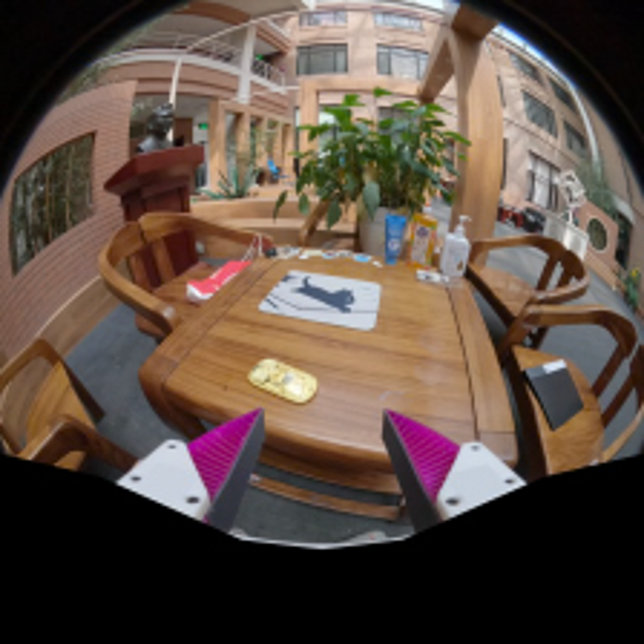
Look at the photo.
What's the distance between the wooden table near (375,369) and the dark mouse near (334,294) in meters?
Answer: roughly 0.247 meters
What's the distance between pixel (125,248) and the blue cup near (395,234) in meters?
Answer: roughly 1.077 meters
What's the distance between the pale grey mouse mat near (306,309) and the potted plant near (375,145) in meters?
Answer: roughly 0.940 meters
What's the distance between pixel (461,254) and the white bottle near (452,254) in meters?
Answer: roughly 0.029 meters
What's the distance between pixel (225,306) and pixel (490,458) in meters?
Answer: roughly 0.577 meters
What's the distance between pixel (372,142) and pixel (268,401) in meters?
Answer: roughly 1.139 meters
